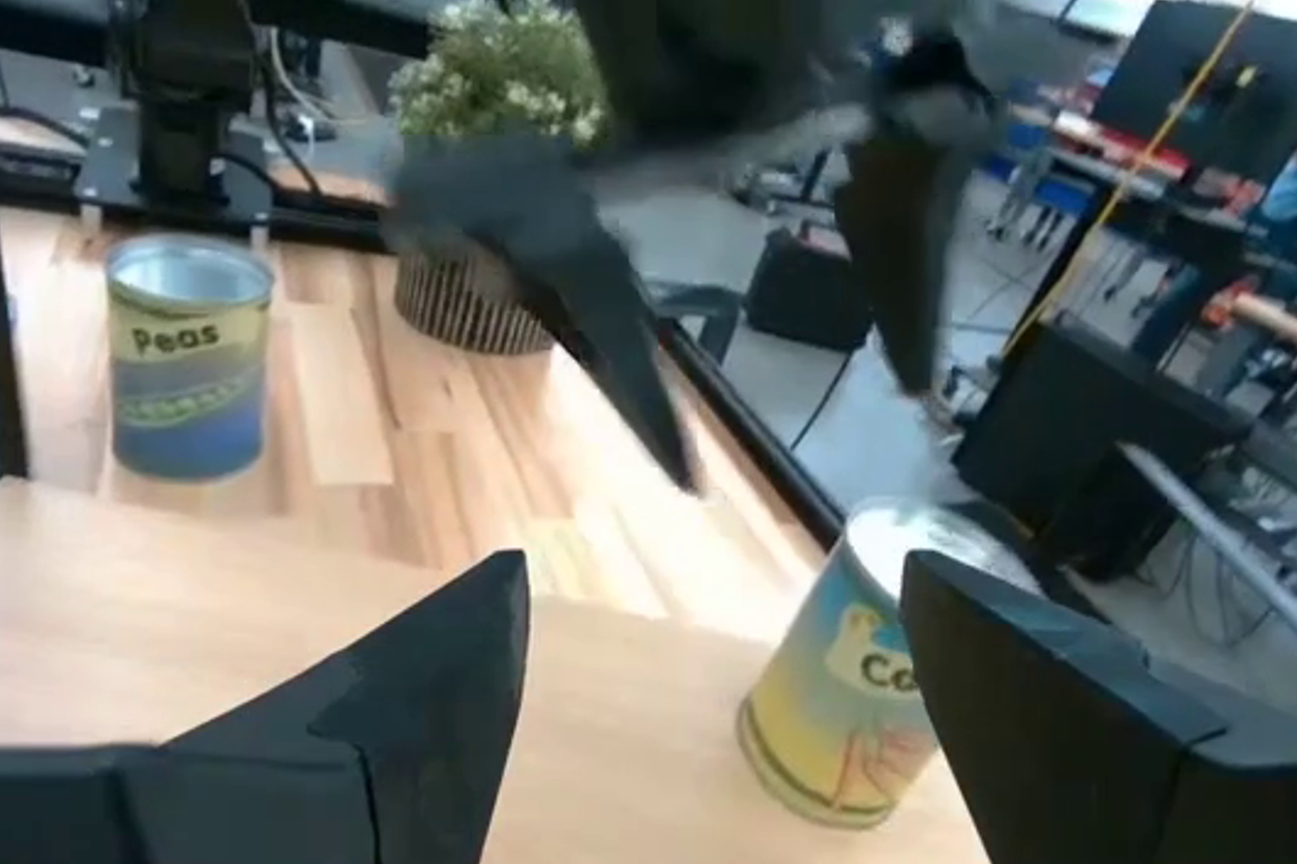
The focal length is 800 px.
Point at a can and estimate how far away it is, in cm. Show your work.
Pixel: (187, 280)
Endpoints: (189, 236), (189, 478)
Size in the image = 478 - 236 = 242 px
Actual size ~ 11.5 cm
Distance from the camera = focal length * actual size / size in the image = 800 * 11.5 / 242 = 38.0 cm
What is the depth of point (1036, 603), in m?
0.088
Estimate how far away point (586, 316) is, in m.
0.192
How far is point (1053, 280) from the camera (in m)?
2.828
